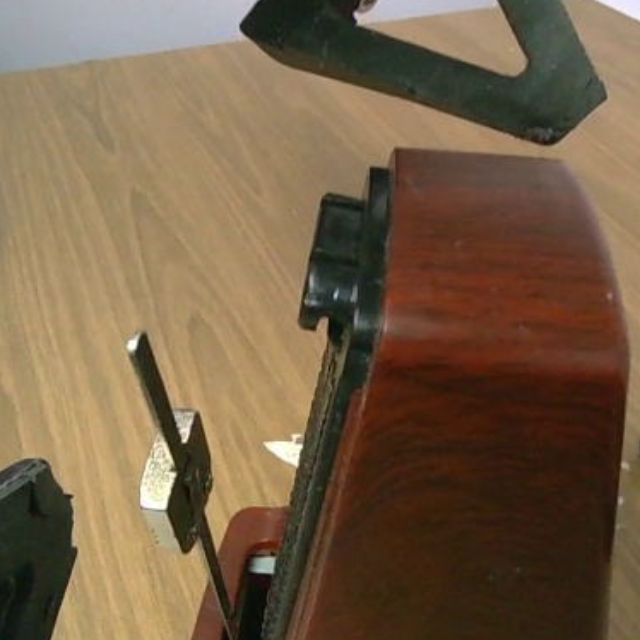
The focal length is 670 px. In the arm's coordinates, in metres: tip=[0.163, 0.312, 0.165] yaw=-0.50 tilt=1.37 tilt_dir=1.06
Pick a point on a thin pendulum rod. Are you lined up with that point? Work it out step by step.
Thin pendulum rod: pixel (175, 452)
Going straight down, the gripper lands at: (386, 496)
Offset right in the image ≈ -0.029 m
Offset up in the image ≈ -0.001 m
Image right, in the arm's axes = (cos(yaw), sin(yaw)) = (cos(-0.50), sin(-0.50)) = (0.878, -0.479)
Image up, in the arm's axes = (-sin(yaw), cos(yaw)) = (0.479, 0.878)
Move = offset right × image right + offset up × image up = -0.029 × (0.878, -0.479) + (-0.001) × (0.479, 0.878) = (-0.026, 0.013) m
New position = tip + move = (0.163, 0.312) + (-0.026, 0.013) = (0.137, 0.325) m
Distance to move = √((-0.026)² + 0.013²) = 0.029 m
Lined up (within 0.02 m)? 0.029 ≥ 0.02, so no
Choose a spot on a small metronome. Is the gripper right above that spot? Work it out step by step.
Small metronome: pixel (491, 418)
Going straight down, the gripper lands at: (386, 496)
Offset right in the image ≈ 0.008 m
Offset up in the image ≈ -0.013 m (measured in the arm's xy plane; from this camera angle, the point appears above the landing spot)
Image right, in the arm's axes = (cos(yaw), sin(yaw)) = (cos(-0.50), sin(-0.50)) = (0.878, -0.479)
Image up, in the arm's axes = (-sin(yaw), cos(yaw)) = (0.479, 0.878)
Move = offset right × image right + offset up × image up = 0.008 × (0.878, -0.479) + (-0.013) × (0.479, 0.878) = (0.001, -0.015) m
New position = tip + move = (0.163, 0.312) + (0.001, -0.015) = (0.164, 0.297) m
Distance to move = √(0.001² + (-0.015)²) = 0.015 m
Lined up (within 0.02 m)? 0.015 < 0.02, so yes
